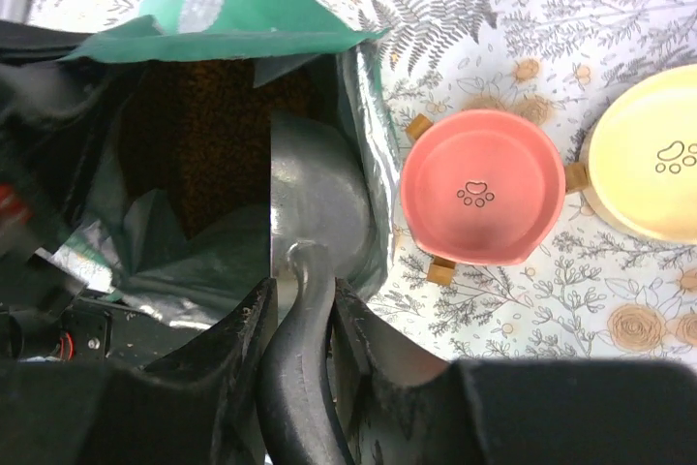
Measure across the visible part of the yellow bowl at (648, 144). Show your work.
Actual span ≈ 11.5 cm
Edge pixels: (646, 79), (646, 236)
Span in pixels = 236 - 79 = 157 px
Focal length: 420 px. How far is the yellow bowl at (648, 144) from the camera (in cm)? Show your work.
Distance = focal length × actual span / span in pixels = 420 × 11.5 / 157 = 30.8 cm
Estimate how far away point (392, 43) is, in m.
0.42
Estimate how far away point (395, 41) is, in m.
0.42
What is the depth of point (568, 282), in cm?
36.3
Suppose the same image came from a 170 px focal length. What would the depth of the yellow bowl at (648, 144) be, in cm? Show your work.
Distance = focal length × actual span / span in pixels = 170 × 11.5 / 157 = 12.5 cm
